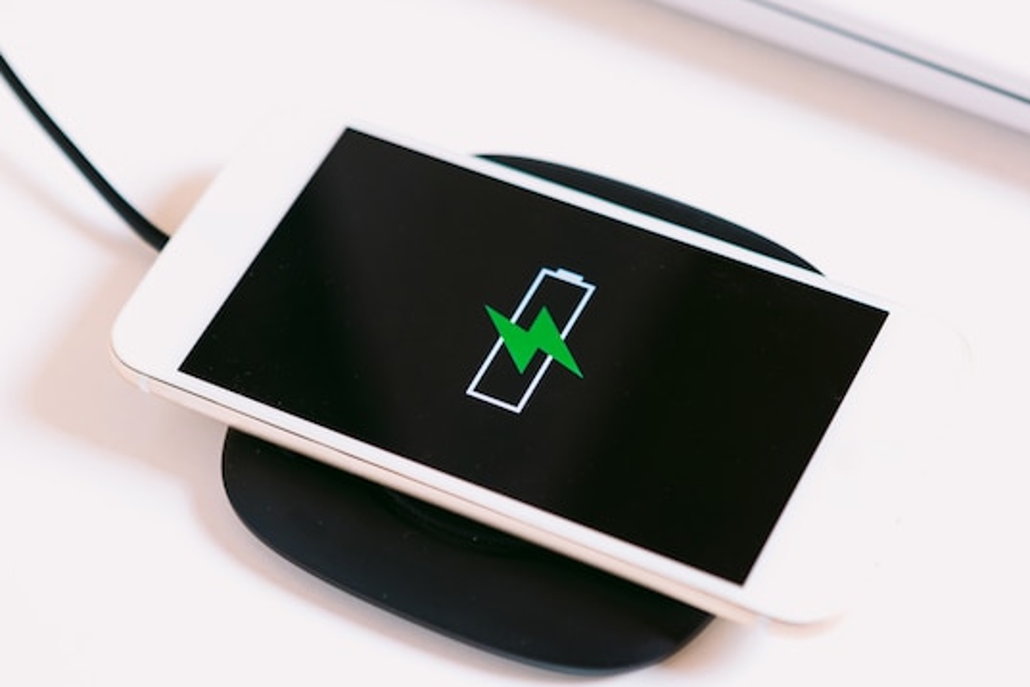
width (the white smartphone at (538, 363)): 6.0 centimeters
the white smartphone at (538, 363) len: 13.0 centimeters
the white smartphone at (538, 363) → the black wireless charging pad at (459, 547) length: 3.5 centimeters
